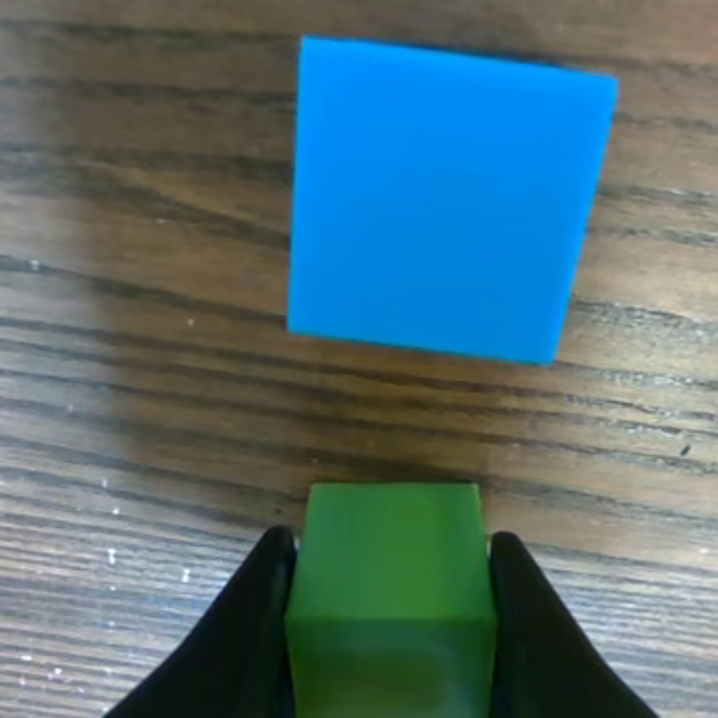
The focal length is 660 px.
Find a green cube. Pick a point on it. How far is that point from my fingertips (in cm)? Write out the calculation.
Where the fingertips would meet: pixel (402, 566), depth ≈ 9.9 cm
Green cube: pixel (385, 569), depth ≈ 8.4 cm
Forward = object depth - fingertip depth = 8.4 - 9.9 = -1.5 cm
Right of the fingertips ≈ -0.2 cm
Down from the fingertips ≈ -0.4 cm
Total distance = sqrt(forward^2 + right^2 + down^2) = sqrt((-1.5)^2 + (-0.2)^2 + (-0.4)^2) = 1.6 cm
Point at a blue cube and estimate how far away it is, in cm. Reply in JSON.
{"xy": [447, 198], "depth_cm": 6.3}
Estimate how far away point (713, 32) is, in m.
0.07
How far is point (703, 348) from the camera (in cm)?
9.0
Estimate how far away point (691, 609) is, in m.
0.11
